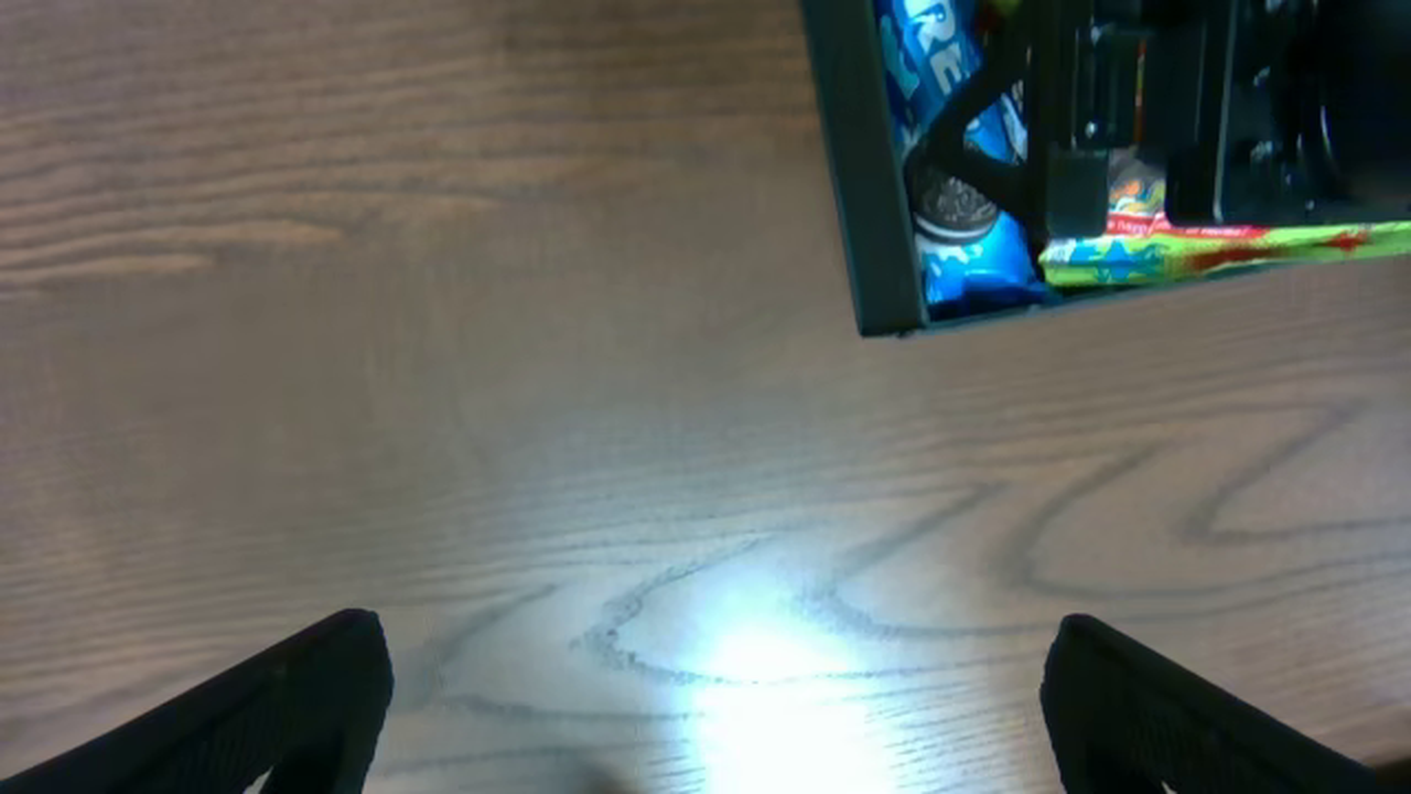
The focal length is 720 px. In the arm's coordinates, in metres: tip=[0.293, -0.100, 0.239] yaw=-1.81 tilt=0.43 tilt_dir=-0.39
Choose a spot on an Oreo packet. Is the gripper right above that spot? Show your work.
Oreo packet: pixel (973, 245)
Going straight down, the gripper lands at: (673, 451)
Error right in the image: about 0.107 m
Error up in the image: about 0.084 m
Image right, in the arm's axes = (cos(yaw), sin(yaw)) = (cos(-1.81), sin(-1.81)) = (-0.237, -0.972)
Image up, in the arm's axes = (-sin(yaw), cos(yaw)) = (0.972, -0.237)
Move = error right * image right + error up * image up = 0.107 * (-0.237, -0.972) + 0.084 * (0.972, -0.237) = (0.056, -0.124) m
Target = tip + move = (0.293, -0.100) + (0.056, -0.124) = (0.349, -0.224) m
Length of the move = sqrt(0.056^2 + (-0.124)^2) = 0.136 m
Lined up (within 0.02 m)? 0.136 >= 0.02, so no
